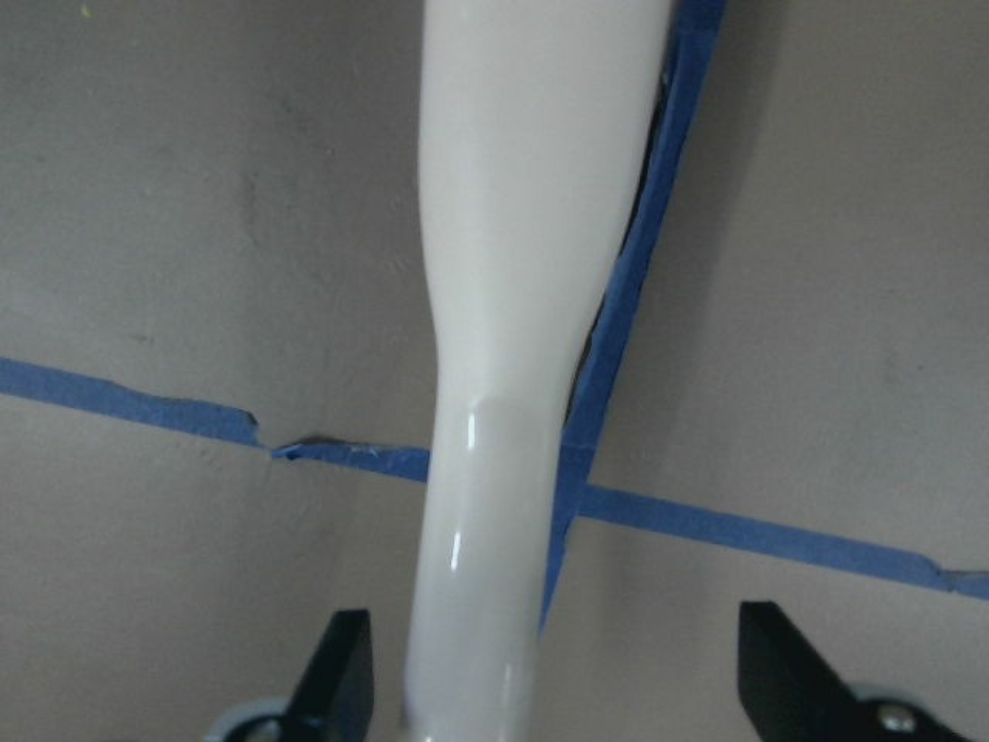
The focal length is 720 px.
(1) My camera shows the long white plastic brush handle; should I move up or down in this frame to point straight at it? Format: JSON
Solution: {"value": "up"}
(2) The long white plastic brush handle — depth, in centimeters? Format: JSON
Solution: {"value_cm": 11}
